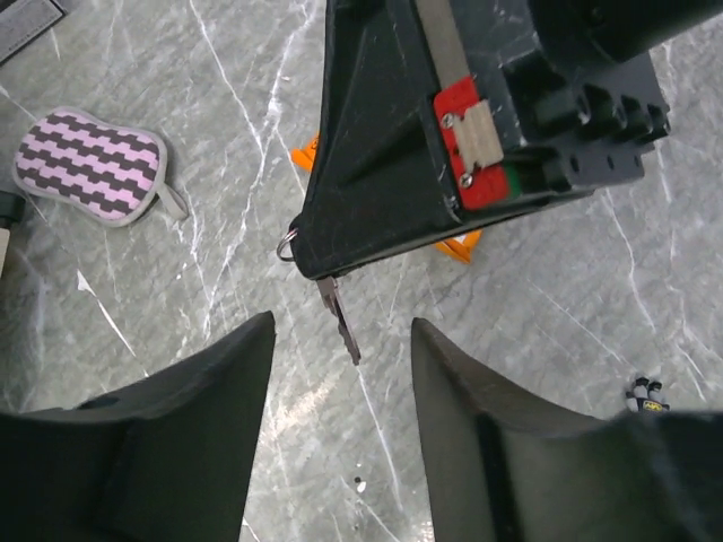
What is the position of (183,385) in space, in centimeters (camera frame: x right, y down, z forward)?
(-3.5, 2.2, 8.6)

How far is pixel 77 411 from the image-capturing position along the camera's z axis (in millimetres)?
71

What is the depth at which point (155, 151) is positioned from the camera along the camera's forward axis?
391 millimetres

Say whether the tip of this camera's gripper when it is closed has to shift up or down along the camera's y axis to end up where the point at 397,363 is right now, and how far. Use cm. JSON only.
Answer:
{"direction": "down", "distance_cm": 5.1}

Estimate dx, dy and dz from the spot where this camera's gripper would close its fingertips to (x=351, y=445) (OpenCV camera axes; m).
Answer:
(0.000, 0.111, 0.182)

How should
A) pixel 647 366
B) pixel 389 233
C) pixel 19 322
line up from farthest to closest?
pixel 19 322
pixel 647 366
pixel 389 233

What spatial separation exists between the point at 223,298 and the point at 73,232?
0.163 meters

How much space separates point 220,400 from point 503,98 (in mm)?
81

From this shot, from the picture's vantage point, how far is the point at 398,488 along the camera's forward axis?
32.1cm

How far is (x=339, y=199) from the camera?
0.125m

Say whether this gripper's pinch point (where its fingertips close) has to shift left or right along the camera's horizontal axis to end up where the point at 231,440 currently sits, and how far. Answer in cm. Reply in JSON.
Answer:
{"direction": "left", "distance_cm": 2.5}

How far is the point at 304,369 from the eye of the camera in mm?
349

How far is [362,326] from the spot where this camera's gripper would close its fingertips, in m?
0.203

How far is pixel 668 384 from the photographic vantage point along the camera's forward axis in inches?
12.36

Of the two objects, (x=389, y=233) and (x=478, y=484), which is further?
(x=389, y=233)

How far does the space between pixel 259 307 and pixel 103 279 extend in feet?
0.485

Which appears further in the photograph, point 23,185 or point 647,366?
point 23,185

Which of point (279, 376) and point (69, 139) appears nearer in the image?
point (279, 376)

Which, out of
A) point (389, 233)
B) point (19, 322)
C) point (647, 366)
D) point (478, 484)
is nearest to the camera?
point (478, 484)

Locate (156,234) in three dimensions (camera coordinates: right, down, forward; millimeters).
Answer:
(-182, -35, 393)

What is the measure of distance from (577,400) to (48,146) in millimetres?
502

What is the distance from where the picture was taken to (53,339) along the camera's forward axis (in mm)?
382

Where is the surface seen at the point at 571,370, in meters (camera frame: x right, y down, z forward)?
(0.156, 0.072, 0.324)

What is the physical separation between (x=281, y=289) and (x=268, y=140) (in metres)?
0.139

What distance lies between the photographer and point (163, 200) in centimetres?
38.6

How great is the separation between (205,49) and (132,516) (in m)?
0.464

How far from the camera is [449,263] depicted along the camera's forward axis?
35.4cm
